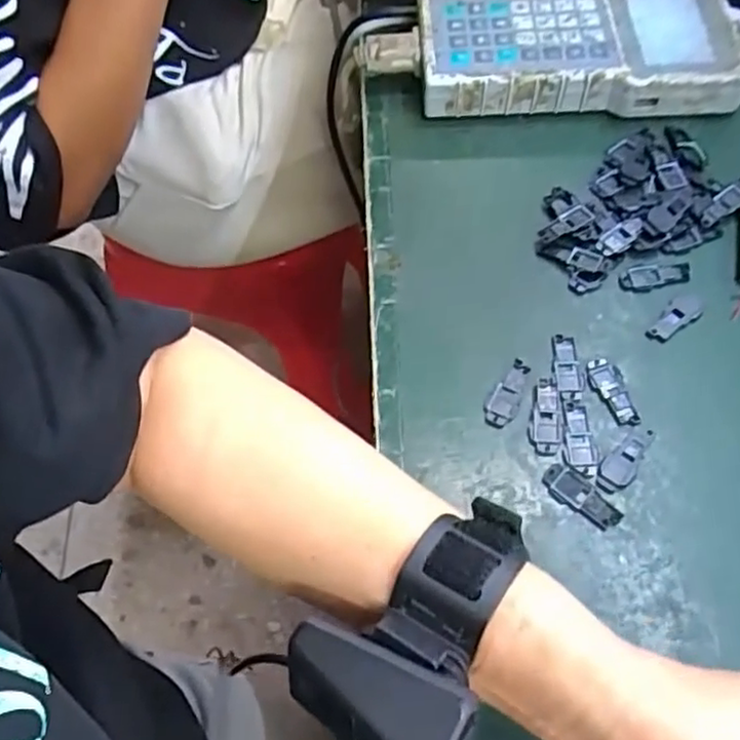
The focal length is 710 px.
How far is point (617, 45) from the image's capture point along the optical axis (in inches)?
18.07

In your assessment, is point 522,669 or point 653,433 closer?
point 522,669

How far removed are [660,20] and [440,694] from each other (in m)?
0.439

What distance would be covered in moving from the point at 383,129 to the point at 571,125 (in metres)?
0.123

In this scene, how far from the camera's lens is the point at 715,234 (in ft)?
1.358

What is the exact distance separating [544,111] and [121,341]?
32.6 centimetres

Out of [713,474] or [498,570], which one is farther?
[713,474]

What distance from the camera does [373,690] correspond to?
0.227m

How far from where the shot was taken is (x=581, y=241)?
1.347 ft

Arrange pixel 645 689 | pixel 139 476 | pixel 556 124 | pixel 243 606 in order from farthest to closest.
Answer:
pixel 243 606 > pixel 556 124 > pixel 139 476 > pixel 645 689

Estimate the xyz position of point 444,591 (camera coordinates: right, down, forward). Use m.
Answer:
(0.026, 0.077, 0.239)

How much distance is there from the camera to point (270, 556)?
0.276 meters

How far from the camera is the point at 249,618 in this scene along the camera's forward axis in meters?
0.995

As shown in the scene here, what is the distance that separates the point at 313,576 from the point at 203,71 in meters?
0.524

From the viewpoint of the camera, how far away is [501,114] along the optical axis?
46.7 centimetres

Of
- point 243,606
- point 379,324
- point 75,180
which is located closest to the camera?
point 379,324

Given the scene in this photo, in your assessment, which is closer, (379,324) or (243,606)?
(379,324)

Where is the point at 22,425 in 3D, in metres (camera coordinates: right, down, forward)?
(-0.112, 0.018, 0.228)

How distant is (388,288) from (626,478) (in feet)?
0.541

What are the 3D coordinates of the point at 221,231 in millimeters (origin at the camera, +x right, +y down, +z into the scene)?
(-146, -134, 705)

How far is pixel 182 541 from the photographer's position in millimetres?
1053

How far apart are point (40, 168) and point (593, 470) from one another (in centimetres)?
44.0

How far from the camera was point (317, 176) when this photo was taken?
2.138 feet
